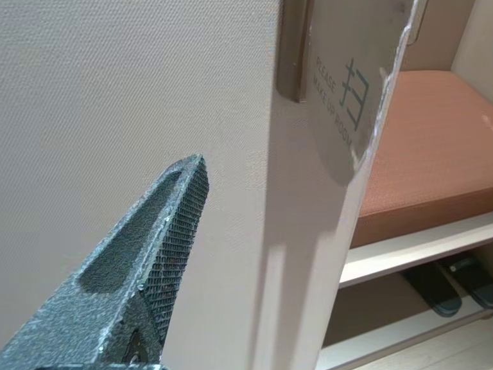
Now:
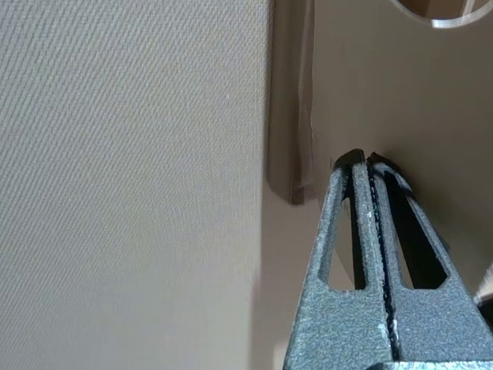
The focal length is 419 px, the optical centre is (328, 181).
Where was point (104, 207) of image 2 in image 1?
[159, 97]
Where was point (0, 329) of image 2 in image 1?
[74, 195]
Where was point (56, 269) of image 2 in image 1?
[119, 146]
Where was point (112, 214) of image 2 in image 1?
[163, 104]
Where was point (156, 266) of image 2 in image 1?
[189, 155]
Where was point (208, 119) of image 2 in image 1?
[237, 33]
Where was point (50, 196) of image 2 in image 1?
[124, 83]
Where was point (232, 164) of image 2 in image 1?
[251, 73]
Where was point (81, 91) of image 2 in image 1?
[154, 2]
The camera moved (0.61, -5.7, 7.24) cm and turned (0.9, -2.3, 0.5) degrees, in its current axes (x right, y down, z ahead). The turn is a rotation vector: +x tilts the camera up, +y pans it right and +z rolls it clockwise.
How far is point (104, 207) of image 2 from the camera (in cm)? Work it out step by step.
Match in image 1: (159, 97)
Lens distortion: small
With the camera's turn undone = (159, 97) rotated by (-0.9, 2.3, -0.5) degrees = (178, 106)
Parallax in y = 106 - 207 = -101 px
Pixels from centre = 106 - 181 = -75 px
Depth = (focal length * move down - pixels from centre * move ahead) / parallax = (419 * (-5.7) - (-75) * 7.24) / (-101) = (-2388.3 - (-543)) / (-101) = -1845.3 / (-101) = 18.3 cm
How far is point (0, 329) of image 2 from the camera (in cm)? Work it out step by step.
Match in image 1: (74, 195)
Lens distortion: too large to triangulate
Estimated depth: about 19.7 cm
